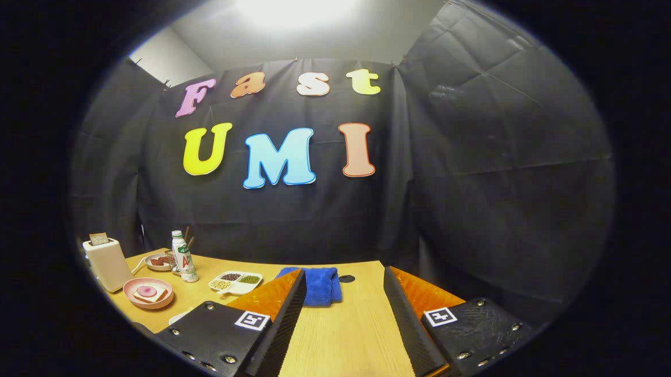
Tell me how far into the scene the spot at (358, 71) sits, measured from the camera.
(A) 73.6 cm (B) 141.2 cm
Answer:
(A)
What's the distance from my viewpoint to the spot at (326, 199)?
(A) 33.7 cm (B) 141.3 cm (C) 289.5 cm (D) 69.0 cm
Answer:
(D)
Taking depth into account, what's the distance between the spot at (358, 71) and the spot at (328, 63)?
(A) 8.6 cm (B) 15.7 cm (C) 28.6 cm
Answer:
(B)
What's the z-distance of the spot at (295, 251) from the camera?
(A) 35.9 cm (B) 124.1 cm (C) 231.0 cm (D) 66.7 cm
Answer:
(D)
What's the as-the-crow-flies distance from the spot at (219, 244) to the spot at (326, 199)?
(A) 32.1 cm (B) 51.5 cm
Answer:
(B)
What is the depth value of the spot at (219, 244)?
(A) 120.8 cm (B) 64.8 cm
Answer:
(B)
